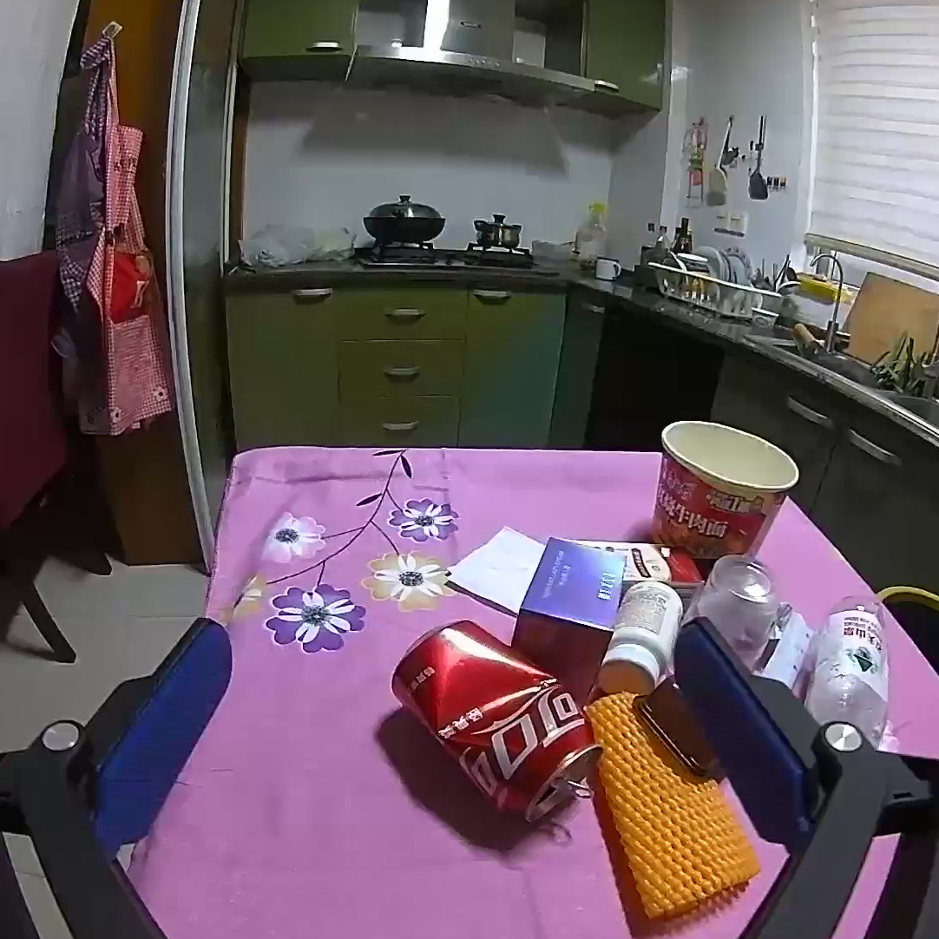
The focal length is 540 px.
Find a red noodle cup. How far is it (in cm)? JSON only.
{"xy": [723, 481], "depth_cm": 38.4}
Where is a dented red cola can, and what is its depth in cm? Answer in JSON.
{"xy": [501, 716], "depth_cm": 24.3}
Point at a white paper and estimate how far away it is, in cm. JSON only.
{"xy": [496, 571], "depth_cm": 43.4}
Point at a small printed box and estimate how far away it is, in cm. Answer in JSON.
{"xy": [568, 610], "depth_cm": 28.4}
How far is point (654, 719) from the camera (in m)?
0.265
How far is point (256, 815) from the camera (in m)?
0.228
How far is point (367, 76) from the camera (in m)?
1.675
